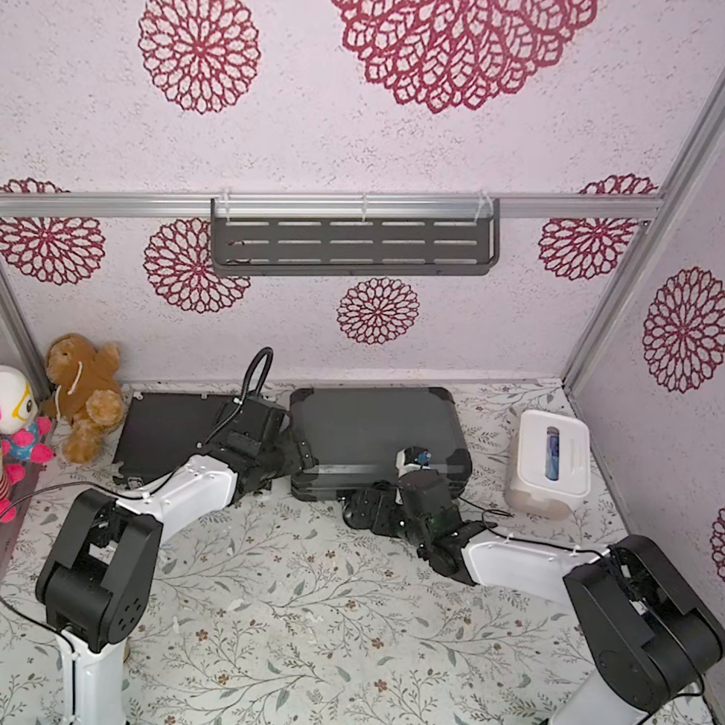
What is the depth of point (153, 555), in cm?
53.3
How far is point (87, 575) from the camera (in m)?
0.53
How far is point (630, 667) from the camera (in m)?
0.48
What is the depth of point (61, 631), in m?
0.56
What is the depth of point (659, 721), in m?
0.81
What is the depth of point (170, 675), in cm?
84.8
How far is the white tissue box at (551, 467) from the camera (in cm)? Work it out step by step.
Edges: (542, 519), (560, 415)
Real span ≈ 20.9 cm
Span in the image = √((560 - 542)² + (519 - 415)²) = 106 px
Focal length ≈ 550 px
Distance from the camera = focal length × real span / span in the image = 550 × 20.9 / 106 = 108.4 cm
